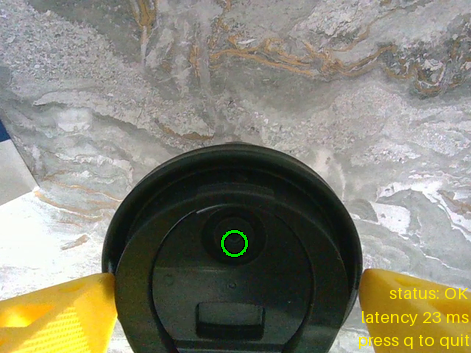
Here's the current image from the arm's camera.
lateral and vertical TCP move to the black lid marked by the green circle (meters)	left 0.00, up 0.02
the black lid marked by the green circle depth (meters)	0.08
